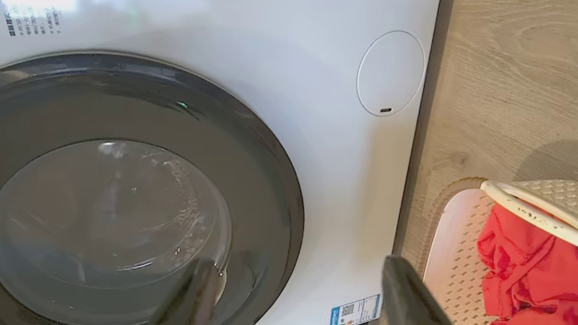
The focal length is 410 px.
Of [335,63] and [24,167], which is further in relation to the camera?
[335,63]

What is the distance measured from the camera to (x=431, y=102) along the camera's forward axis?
2.173 feet

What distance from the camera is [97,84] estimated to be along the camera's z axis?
1.380ft

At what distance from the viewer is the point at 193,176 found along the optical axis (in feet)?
1.80

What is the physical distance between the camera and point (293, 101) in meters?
0.55

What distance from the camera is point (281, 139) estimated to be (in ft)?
1.85

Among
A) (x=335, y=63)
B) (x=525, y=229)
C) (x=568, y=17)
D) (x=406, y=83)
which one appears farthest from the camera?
(x=406, y=83)

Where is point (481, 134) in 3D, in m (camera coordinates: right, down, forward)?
(0.264, -0.038, 0.565)

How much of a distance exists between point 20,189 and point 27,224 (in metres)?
0.05

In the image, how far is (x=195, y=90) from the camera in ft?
1.50

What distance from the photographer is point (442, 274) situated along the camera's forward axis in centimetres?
48.8

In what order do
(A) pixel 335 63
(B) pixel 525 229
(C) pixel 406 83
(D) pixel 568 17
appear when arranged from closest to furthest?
1. (B) pixel 525 229
2. (D) pixel 568 17
3. (A) pixel 335 63
4. (C) pixel 406 83

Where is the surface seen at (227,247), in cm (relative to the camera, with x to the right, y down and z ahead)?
(-9.1, 12.5, 60.2)

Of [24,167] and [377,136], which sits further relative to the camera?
[377,136]

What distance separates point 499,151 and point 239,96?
346 millimetres

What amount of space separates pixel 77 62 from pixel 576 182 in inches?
19.95

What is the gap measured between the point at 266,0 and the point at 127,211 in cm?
32.0

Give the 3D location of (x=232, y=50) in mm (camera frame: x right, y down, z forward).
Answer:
(-67, -131, 497)

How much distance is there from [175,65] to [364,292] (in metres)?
0.54

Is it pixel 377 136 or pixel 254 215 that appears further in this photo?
pixel 377 136

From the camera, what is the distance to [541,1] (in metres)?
0.47

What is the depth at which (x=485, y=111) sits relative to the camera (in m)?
0.56

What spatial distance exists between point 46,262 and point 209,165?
252mm
